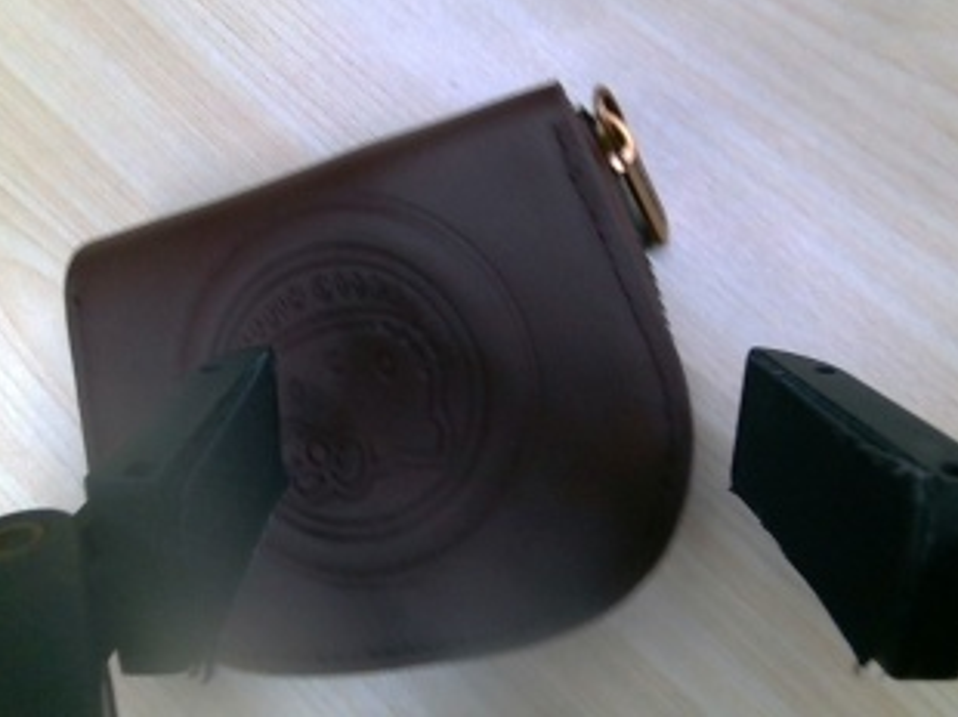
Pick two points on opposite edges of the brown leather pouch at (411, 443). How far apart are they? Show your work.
Actual size ≈ 8.3 cm
Opposite edges: (317, 168), (482, 650)
Size in pixels = √((482 − 317)² + (650 − 168)²) = 509 px
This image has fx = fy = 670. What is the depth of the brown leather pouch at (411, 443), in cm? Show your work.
Depth = focal length × actual size / size in pixels = 670 × 8.3 / 509 = 10.9 cm
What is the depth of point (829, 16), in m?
0.12
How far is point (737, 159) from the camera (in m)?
0.12
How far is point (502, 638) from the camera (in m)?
0.11
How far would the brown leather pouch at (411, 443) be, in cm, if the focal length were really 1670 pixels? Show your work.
Depth = focal length × actual size / size in pixels = 1670 × 8.3 / 509 = 27.2 cm
